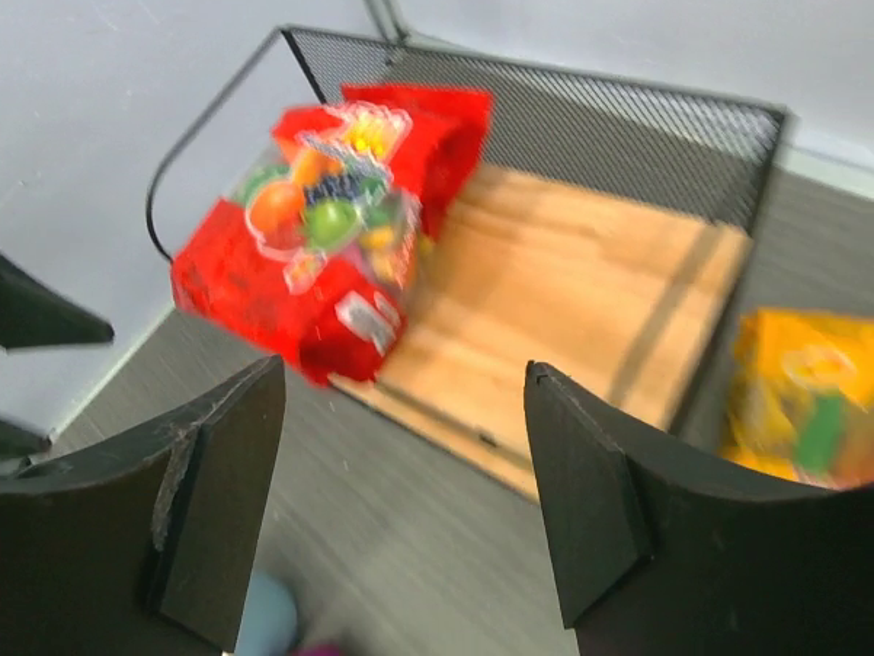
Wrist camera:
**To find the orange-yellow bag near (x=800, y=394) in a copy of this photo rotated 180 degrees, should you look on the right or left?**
left

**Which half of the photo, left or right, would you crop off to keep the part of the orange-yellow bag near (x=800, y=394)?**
left

